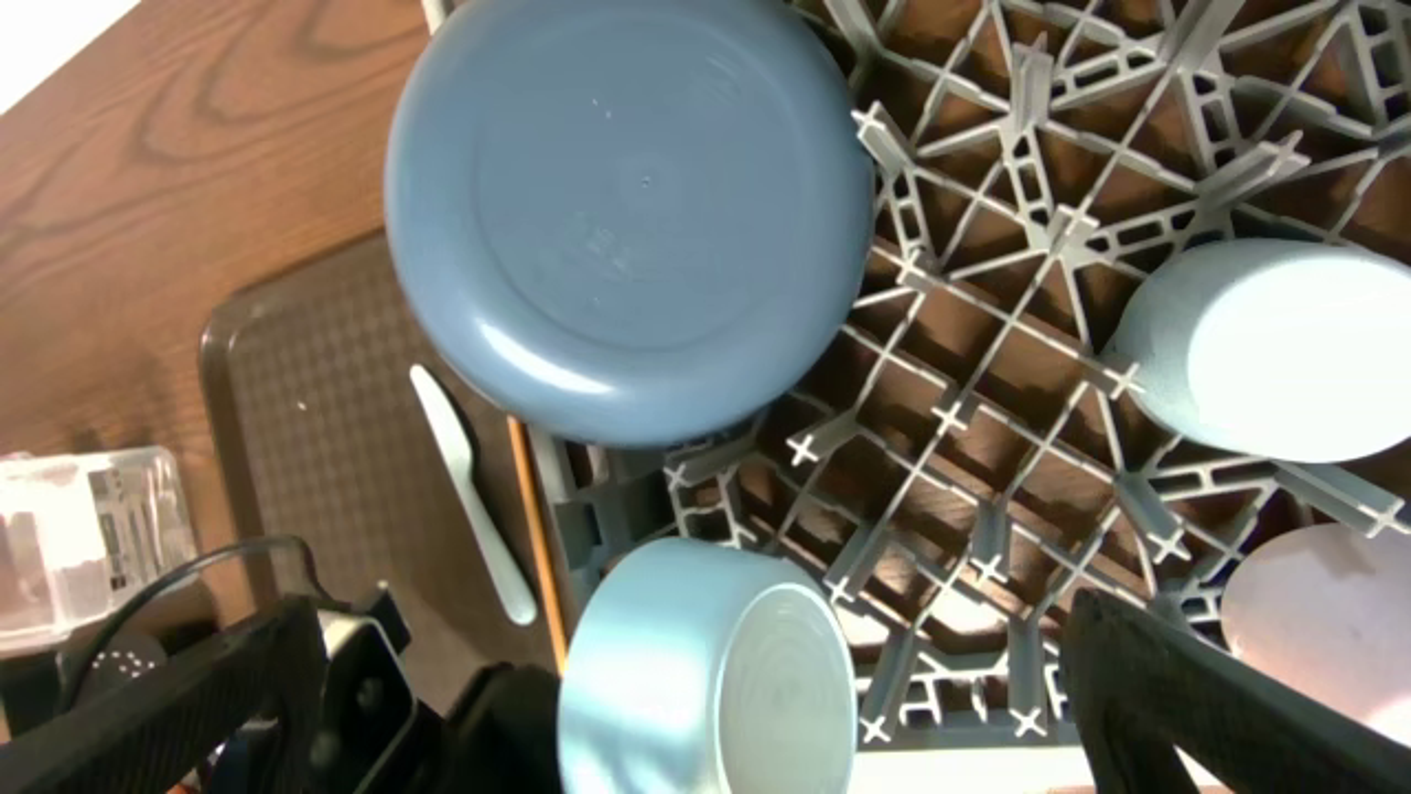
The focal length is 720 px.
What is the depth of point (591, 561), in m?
0.308
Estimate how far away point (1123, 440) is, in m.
0.291
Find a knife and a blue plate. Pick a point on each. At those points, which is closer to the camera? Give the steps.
Knife: at (453, 442), depth ≈ 43.7 cm
Blue plate: at (629, 166), depth ≈ 24.8 cm
Depths: 24.8 < 43.7
Closer to the camera: blue plate
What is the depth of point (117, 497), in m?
0.520
